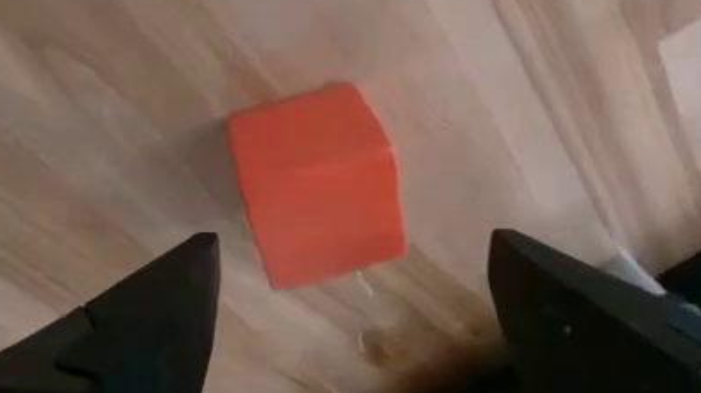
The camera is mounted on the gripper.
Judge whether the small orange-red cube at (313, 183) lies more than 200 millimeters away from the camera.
no
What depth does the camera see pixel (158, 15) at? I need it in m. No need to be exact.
0.11 meters
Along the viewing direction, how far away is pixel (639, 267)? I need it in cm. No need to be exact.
20 centimeters
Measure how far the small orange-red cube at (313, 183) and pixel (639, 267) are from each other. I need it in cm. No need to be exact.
14 centimeters
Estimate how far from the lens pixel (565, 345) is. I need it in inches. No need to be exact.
3 inches
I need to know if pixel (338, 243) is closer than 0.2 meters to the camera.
yes
